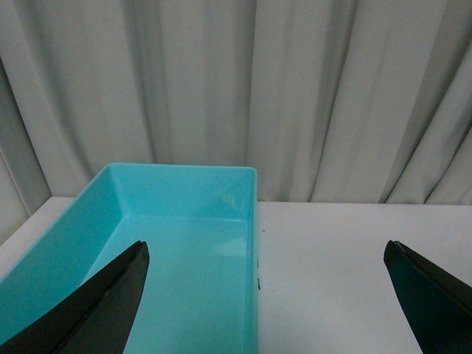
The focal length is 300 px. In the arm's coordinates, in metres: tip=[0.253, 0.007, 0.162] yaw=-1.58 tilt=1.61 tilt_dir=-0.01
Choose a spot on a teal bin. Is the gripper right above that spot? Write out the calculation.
Teal bin: at (110, 214)
Spot straight below the gripper: below the image
Gap right in the image ≈ -0.204 m
Gap up in the image ≈ 0.316 m
Image right, in the arm's axes = (cos(yaw), sin(yaw)) = (cos(-1.58), sin(-1.58)) = (-0.009, -1.000)
Image up, in the arm's axes = (-sin(yaw), cos(yaw)) = (1.000, -0.009)
Move = gap right × image right + gap up × image up = -0.204 × (-0.009, -1.000) + 0.316 × (1.000, -0.009) = (0.318, 0.201) m
Target = tip + move = (0.253, 0.007) + (0.318, 0.201) = (0.571, 0.208) m
Length of the move = √(0.318² + 0.201²) = 0.376 m
Lined up (within 0.02 m)? 0.376 ≥ 0.02, so no
